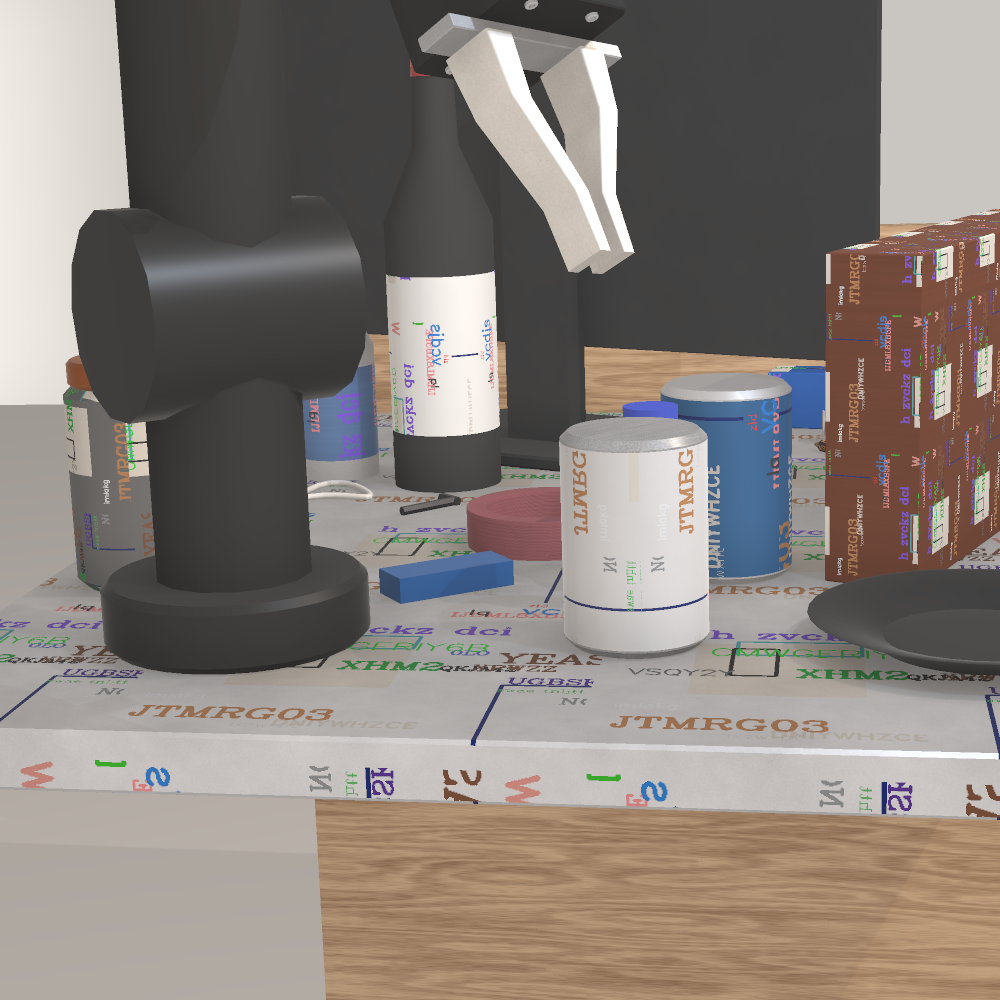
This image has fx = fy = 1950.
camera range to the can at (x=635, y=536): 95.1 cm
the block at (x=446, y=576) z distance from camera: 109.3 cm
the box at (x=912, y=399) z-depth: 105.2 cm
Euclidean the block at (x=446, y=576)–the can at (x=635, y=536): 17.3 cm
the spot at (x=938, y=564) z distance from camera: 110.0 cm
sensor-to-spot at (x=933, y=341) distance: 106.0 cm
